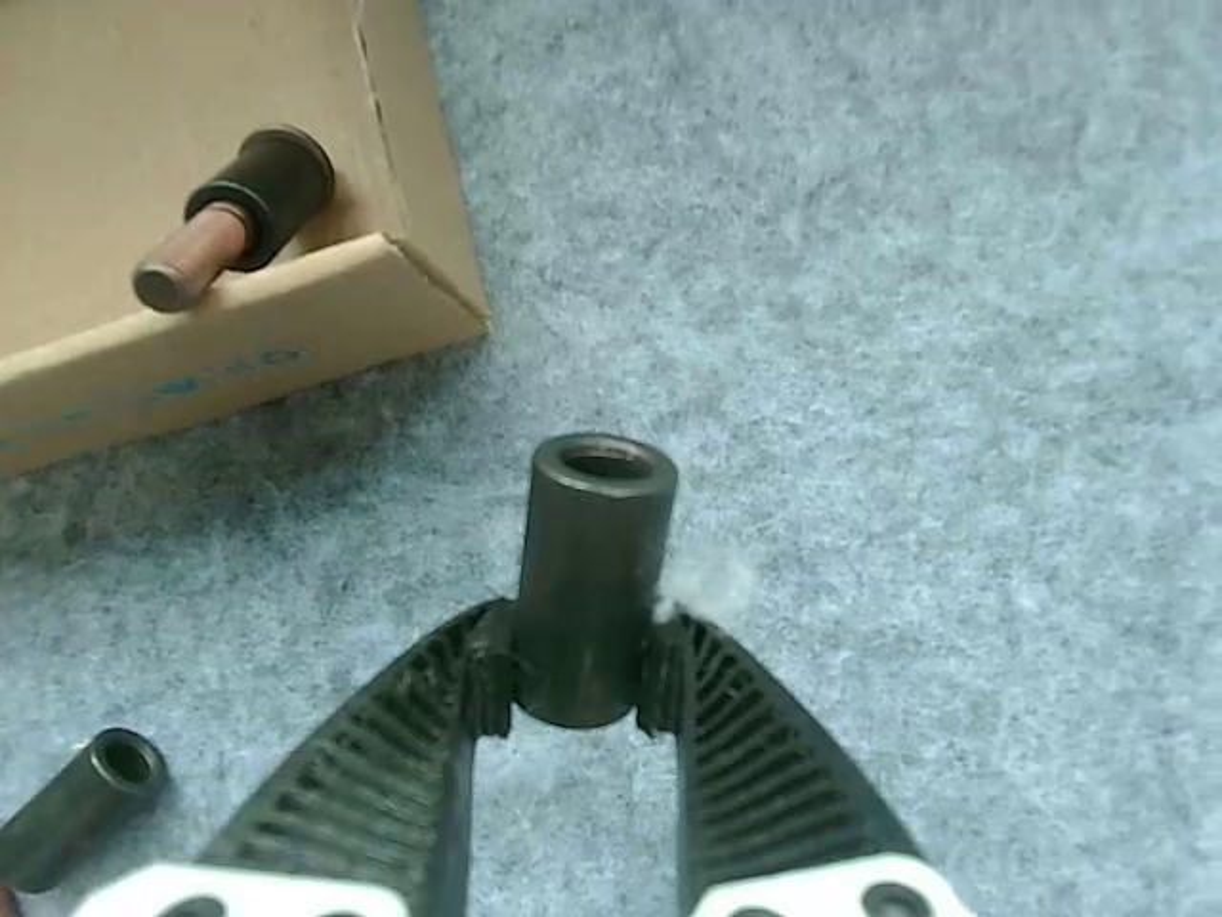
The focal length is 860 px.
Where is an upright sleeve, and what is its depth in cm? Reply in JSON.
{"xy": [596, 575], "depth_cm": 11.1}
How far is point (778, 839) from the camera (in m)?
0.083
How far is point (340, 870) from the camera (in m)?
0.078
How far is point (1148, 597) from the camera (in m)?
0.165
